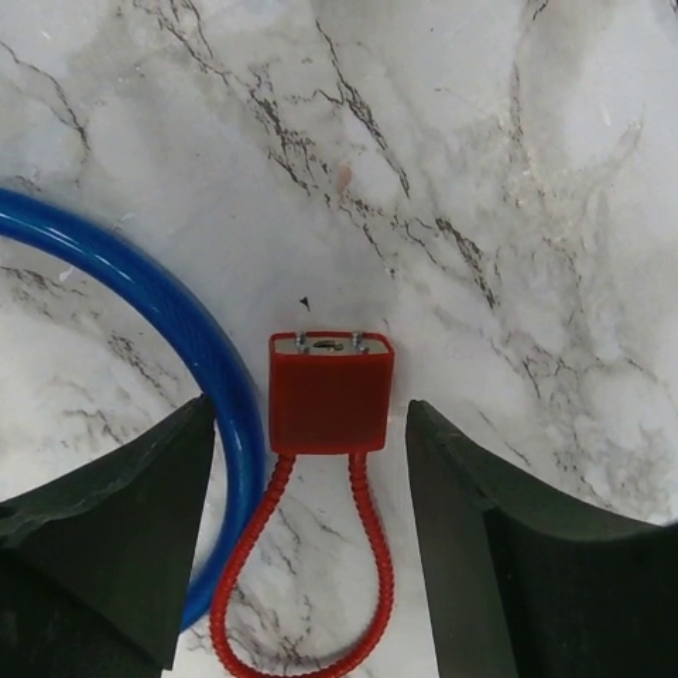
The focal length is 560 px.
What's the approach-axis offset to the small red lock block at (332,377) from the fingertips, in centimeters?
0.6 cm
